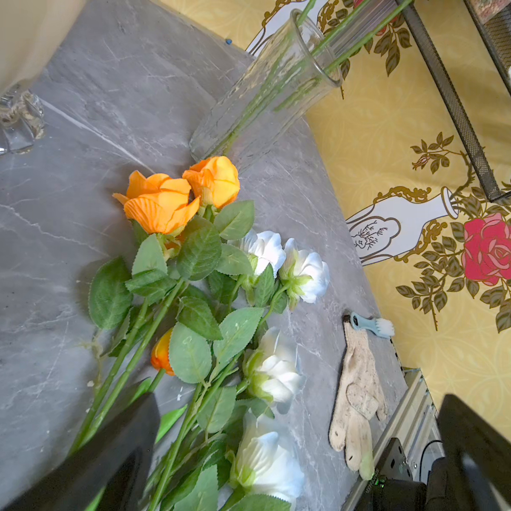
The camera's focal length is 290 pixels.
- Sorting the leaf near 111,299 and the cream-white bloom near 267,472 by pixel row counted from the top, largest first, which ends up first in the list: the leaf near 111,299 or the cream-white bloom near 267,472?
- the cream-white bloom
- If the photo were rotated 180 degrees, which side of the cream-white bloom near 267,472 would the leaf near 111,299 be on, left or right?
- right
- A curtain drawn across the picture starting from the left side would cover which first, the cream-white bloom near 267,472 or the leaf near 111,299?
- the leaf
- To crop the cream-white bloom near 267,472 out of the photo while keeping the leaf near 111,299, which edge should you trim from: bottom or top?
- bottom
